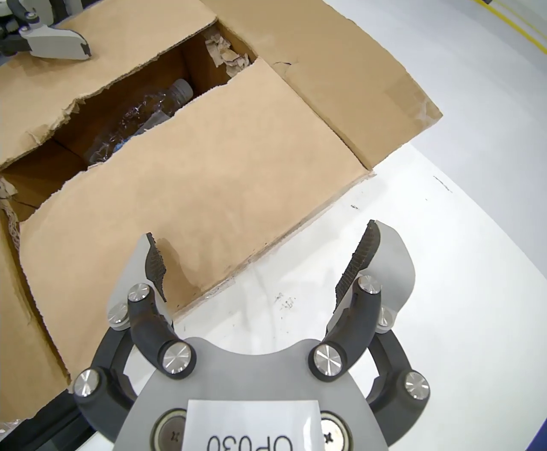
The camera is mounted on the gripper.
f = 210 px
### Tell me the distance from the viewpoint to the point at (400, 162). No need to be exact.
Approx. 31 cm

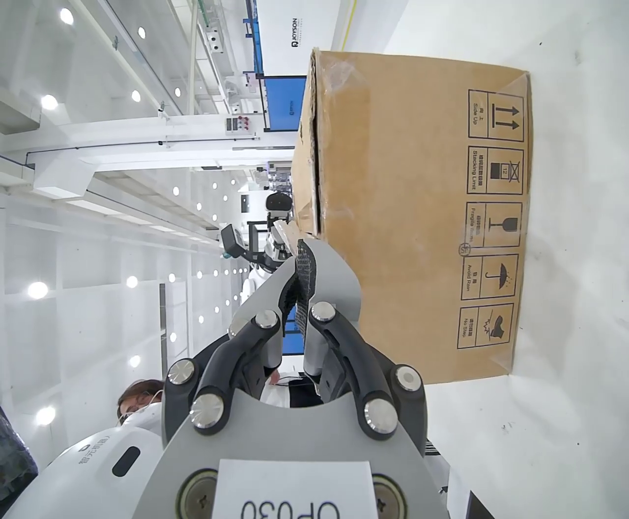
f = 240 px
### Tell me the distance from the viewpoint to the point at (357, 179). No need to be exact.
Approx. 16 cm

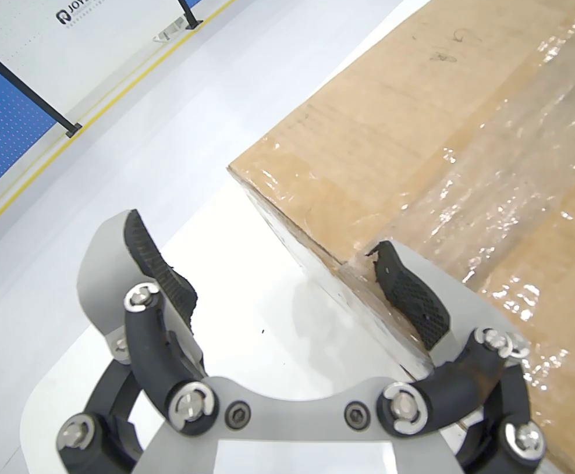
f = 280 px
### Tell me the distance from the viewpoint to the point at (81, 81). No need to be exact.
Approx. 210 cm

